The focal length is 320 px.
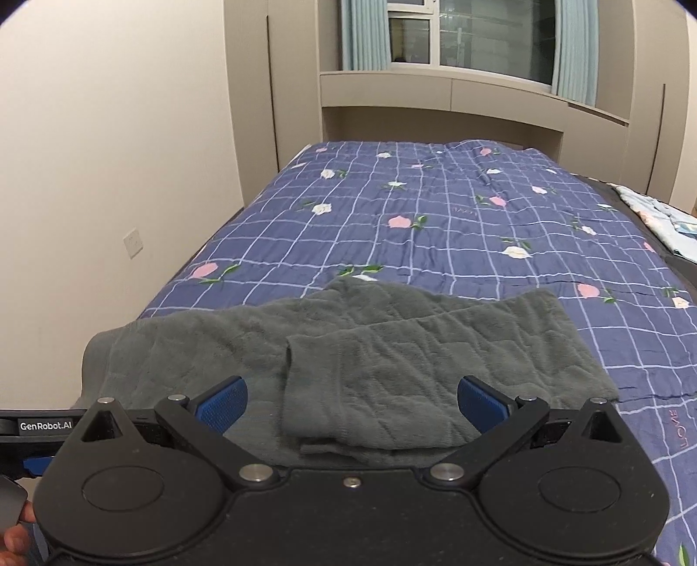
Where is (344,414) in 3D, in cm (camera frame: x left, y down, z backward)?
(0.6, 8.4, -23.1)

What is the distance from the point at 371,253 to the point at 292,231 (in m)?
0.160

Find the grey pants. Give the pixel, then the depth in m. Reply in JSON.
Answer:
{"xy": [348, 348], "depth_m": 0.274}

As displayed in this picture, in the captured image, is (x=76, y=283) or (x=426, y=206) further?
(x=76, y=283)

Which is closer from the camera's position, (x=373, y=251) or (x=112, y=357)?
(x=112, y=357)

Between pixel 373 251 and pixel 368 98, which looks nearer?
pixel 373 251

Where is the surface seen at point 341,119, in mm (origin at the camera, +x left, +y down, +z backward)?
(70, -1083, -1749)

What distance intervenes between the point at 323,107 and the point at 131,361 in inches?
67.60

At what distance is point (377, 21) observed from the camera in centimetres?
147.8

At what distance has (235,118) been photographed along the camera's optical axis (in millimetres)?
1609

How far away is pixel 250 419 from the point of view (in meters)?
0.258

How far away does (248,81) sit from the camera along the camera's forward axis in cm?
146.1

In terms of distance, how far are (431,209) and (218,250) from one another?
42.2cm

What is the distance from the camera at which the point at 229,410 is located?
11.1 cm

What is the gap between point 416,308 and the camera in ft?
1.131

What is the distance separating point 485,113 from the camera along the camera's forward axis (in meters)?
1.411

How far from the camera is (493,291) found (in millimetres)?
425

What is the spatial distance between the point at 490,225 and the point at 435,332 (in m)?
0.404

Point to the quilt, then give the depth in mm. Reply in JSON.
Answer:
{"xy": [435, 217], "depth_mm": 609}
